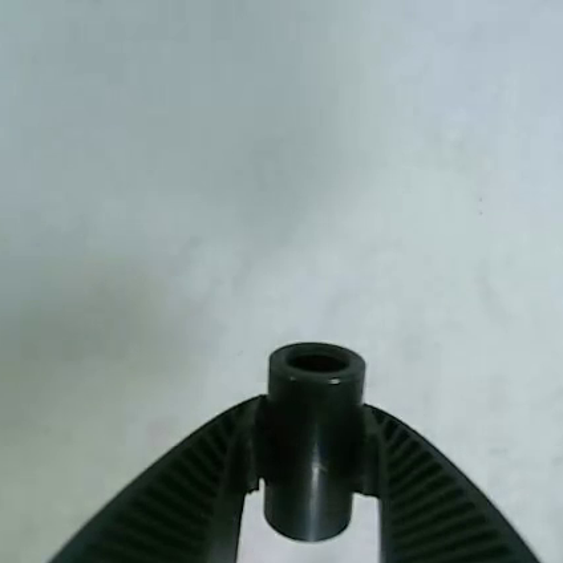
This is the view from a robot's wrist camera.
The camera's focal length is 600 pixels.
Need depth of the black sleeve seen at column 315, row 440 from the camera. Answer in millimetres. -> 119 millimetres.
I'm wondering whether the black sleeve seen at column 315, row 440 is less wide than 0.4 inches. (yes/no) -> No.
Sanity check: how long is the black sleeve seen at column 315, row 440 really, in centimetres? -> 4.2 centimetres.
